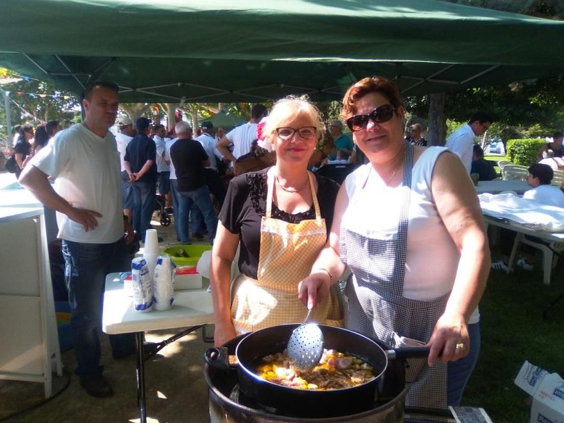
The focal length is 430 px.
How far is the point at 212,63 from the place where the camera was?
4330 millimetres

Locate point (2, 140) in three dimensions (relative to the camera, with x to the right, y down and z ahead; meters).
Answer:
(-21.71, -5.55, 32.96)

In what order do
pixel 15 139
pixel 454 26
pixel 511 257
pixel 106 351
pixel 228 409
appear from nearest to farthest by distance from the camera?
pixel 228 409 < pixel 454 26 < pixel 106 351 < pixel 511 257 < pixel 15 139

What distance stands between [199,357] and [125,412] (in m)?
0.76

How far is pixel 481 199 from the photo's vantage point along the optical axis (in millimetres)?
4891

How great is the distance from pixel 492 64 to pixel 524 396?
80.7 inches

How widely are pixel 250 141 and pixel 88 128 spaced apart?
292 cm

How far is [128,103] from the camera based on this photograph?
551 cm

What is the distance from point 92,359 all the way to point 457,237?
235cm

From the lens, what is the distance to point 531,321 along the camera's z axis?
3.74 m

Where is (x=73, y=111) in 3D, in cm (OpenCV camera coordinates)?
(-1690, -814, 3439)

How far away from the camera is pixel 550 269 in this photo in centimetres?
451

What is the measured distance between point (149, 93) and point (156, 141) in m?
3.25

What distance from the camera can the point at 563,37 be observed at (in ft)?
7.42

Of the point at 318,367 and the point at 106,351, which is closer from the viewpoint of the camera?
the point at 318,367

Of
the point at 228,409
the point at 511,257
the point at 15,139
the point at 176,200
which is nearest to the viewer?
the point at 228,409

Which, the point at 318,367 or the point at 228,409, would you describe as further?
the point at 318,367

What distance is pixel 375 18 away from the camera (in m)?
2.10

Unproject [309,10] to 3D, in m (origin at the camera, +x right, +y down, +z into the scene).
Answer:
(0.14, -1.00, 2.11)

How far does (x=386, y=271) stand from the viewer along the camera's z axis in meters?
1.39

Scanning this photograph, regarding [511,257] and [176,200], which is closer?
[511,257]

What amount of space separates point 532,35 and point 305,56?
1.22 meters

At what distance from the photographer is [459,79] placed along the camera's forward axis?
4475 millimetres
